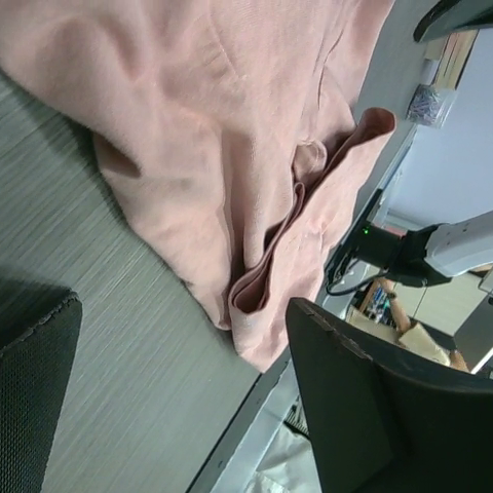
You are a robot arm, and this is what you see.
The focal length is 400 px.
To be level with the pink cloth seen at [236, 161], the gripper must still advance 5.9 centimeters.
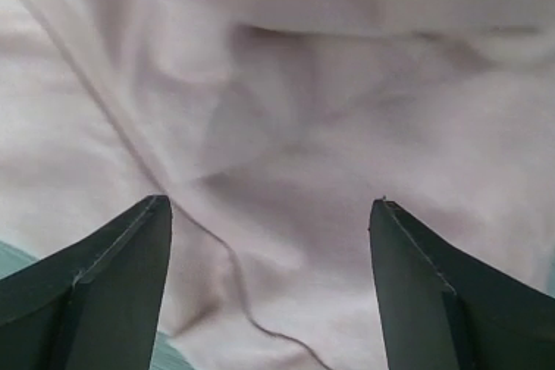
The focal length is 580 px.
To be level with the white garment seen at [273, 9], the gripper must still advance 5.4 centimeters.
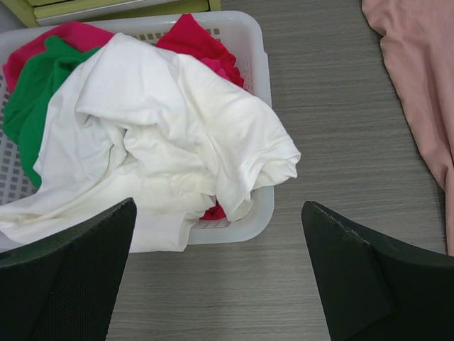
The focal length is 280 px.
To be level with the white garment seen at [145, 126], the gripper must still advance 11.3 centimeters.
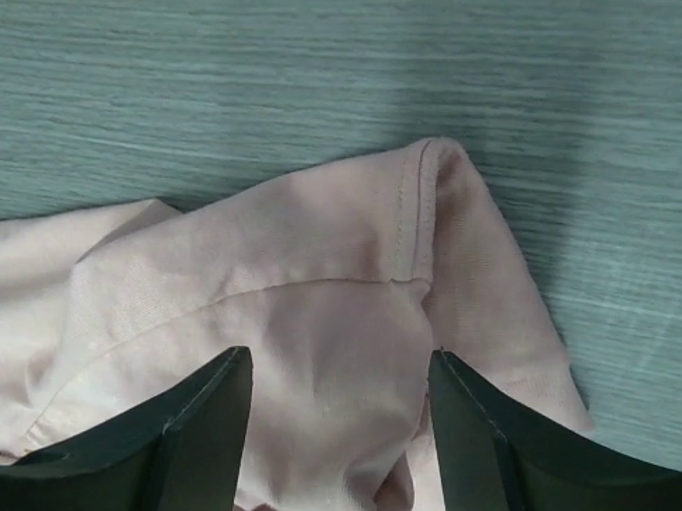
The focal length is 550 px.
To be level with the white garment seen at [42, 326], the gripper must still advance 5.1 centimeters.
